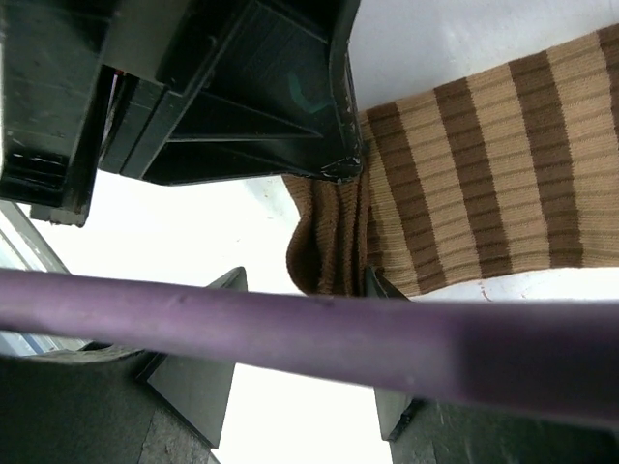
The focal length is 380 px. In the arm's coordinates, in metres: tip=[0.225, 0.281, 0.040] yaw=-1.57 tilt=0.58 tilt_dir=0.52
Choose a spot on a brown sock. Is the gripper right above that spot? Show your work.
Brown sock: pixel (488, 179)
Where the gripper would land: (305, 275)
Offset right in the image ≈ 0.063 m
Offset up in the image ≈ 0.037 m
Image right, in the arm's axes = (cos(yaw), sin(yaw)) = (cos(-1.57), sin(-1.57)) = (0.001, -1.000)
Image up, in the arm's axes = (-sin(yaw), cos(yaw)) = (1.000, 0.001)
Move = offset right × image right + offset up × image up = 0.063 × (0.001, -1.000) + 0.037 × (1.000, 0.001) = (0.037, -0.063) m
Goal = tip + move = (0.225, 0.281) + (0.037, -0.063) = (0.262, 0.218) m
Distance to move = √(0.037² + (-0.063)²) = 0.073 m
Lined up (within 0.02 m)? 0.073 ≥ 0.02, so no
